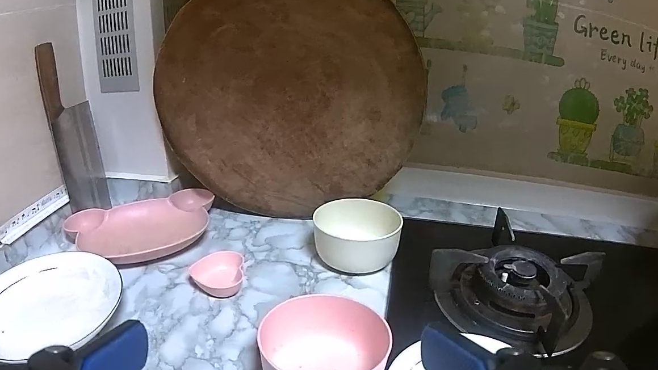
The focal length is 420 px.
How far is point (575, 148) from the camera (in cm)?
57.8
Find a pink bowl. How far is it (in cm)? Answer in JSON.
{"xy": [325, 348], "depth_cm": 40.0}
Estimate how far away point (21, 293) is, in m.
0.456
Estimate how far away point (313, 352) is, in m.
0.398
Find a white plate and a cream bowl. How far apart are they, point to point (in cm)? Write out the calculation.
White plate: at (54, 299), depth ≈ 46.9 cm
Cream bowl: at (366, 245), depth ≈ 47.7 cm
Offset across the image ≈ 38.9 cm
Depth offset = 47.7 - 46.9 = 0.8 cm
Distance = sqrt(offset across the image^2 + depth offset^2) = sqrt(38.9^2 + 0.8^2) = 38.9 cm
